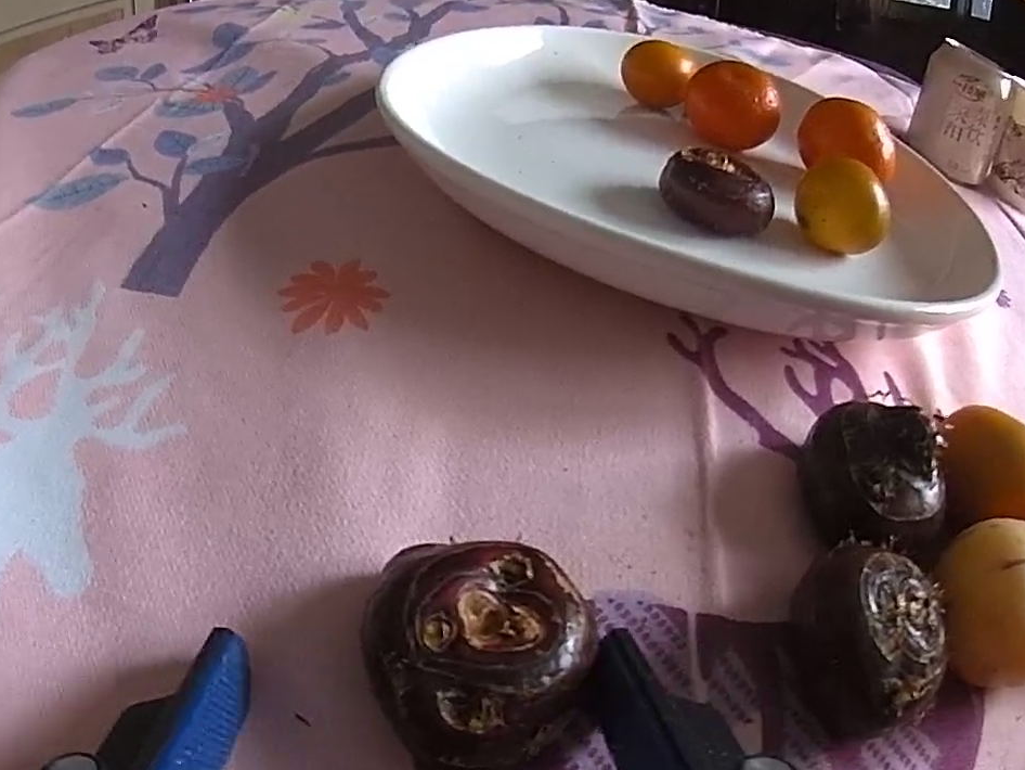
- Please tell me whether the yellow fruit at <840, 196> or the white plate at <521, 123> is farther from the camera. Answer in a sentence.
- Of the yellow fruit at <840, 196> and the white plate at <521, 123>, the one sitting further away is the white plate.
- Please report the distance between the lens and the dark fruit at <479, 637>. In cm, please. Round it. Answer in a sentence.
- The distance from the camera to the dark fruit at <479, 637> is 11 centimetres.
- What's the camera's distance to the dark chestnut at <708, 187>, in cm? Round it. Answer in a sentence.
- Relative to the camera, the dark chestnut at <708, 187> sits at a depth of 19 centimetres.
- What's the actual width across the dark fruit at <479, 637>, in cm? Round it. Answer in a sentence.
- To fit around the dark fruit at <479, 637>, the fingers should spread 4 centimetres.
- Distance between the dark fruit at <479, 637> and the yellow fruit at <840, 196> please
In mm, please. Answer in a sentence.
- The yellow fruit at <840, 196> lies at a distance from the dark fruit at <479, 637> of about 202 millimetres.
